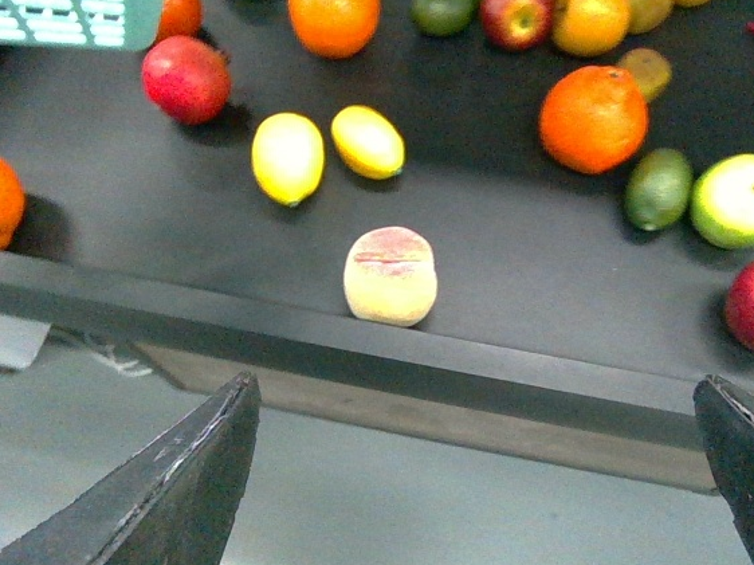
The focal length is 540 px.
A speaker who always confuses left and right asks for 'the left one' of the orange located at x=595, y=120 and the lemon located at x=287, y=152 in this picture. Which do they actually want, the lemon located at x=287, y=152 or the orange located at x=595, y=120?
the orange

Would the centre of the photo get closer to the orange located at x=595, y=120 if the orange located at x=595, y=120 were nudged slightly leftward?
yes

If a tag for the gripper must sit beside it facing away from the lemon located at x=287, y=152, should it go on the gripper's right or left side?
right

